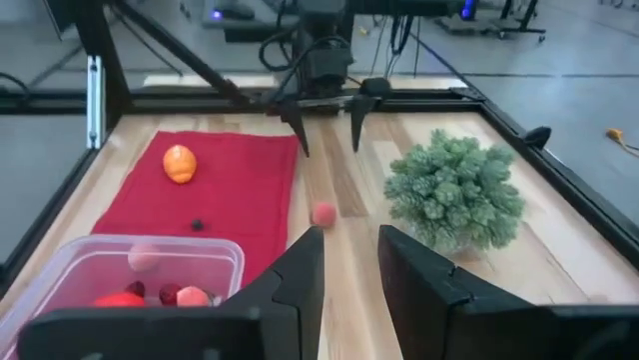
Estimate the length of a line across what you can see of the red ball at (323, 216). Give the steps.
True size ~ 3.2 cm
Edge pixels: (323, 202), (323, 227)
Size in pixels = 227 - 202 = 25 px
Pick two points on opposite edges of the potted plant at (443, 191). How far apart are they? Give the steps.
True size ~ 13.4 cm
Edge pixels: (390, 177), (521, 213)
Size in pixels = sqrt((521 - 390)**2 + (213 - 177)**2) = 136 px
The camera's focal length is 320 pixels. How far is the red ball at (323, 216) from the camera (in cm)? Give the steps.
Distance = focal length * true size / size in pixels = 320 * 3.2 / 25 = 41.0 cm
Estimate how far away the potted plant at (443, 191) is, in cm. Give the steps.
Distance = focal length * true size / size in pixels = 320 * 13.4 / 136 = 31.5 cm
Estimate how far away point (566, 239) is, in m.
0.434
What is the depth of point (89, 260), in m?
0.302
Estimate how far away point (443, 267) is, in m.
0.073
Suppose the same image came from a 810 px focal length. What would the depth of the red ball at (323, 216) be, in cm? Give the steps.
Distance = focal length * true size / size in pixels = 810 * 3.2 / 25 = 103.7 cm
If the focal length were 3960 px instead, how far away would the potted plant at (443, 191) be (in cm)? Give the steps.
Distance = focal length * true size / size in pixels = 3960 * 13.4 / 136 = 390.2 cm
